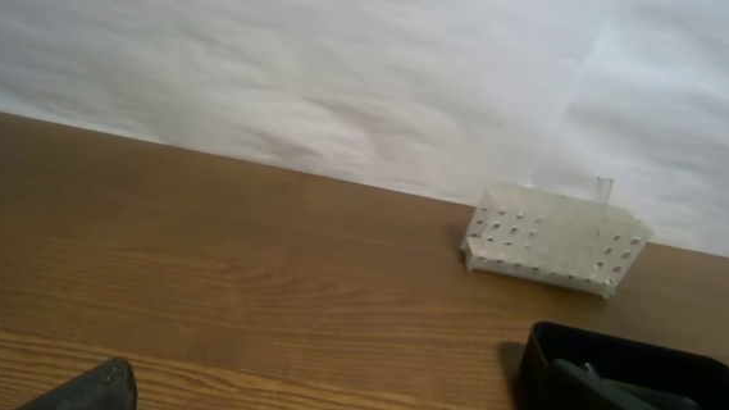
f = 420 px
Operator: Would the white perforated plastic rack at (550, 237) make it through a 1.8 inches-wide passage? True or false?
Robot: False
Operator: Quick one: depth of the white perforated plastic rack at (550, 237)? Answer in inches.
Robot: 18.1
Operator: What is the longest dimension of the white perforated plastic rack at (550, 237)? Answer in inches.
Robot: 7.2
